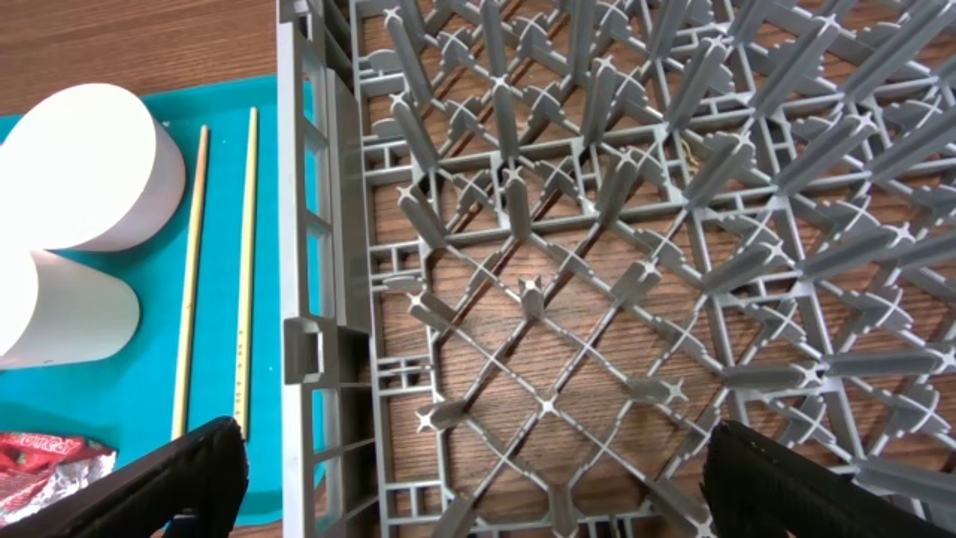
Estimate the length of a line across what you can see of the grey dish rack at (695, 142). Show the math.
Physical size ≈ 34.6 cm
Edge pixels: (281, 268), (932, 268)
Size in pixels = 932 - 281 = 651 px
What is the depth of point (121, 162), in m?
0.32
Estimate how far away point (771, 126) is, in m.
0.30
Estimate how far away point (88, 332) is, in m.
0.30
